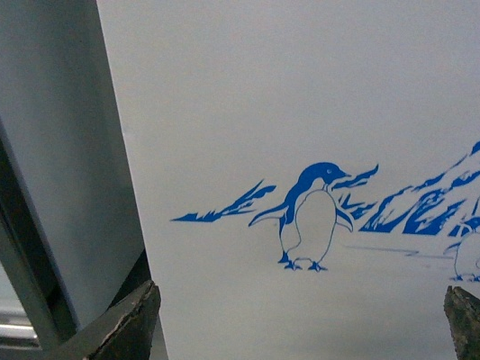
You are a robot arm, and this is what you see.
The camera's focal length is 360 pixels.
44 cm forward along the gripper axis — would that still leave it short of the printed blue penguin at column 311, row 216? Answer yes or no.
no

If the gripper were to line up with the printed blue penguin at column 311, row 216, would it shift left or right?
Right, as far as I can tell.

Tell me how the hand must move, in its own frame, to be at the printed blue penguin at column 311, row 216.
Shift 2.7 cm to the right, 8.2 cm down and 19.3 cm forward.

